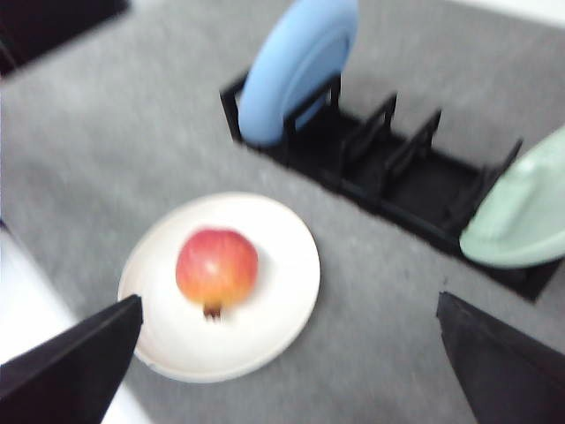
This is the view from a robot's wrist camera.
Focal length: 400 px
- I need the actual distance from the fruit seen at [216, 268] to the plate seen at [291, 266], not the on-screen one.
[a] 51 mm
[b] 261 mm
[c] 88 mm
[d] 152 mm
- [c] 88 mm
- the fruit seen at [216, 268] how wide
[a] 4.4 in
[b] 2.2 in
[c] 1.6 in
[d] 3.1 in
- [d] 3.1 in
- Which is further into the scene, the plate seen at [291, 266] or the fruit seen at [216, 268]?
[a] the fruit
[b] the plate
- [b] the plate
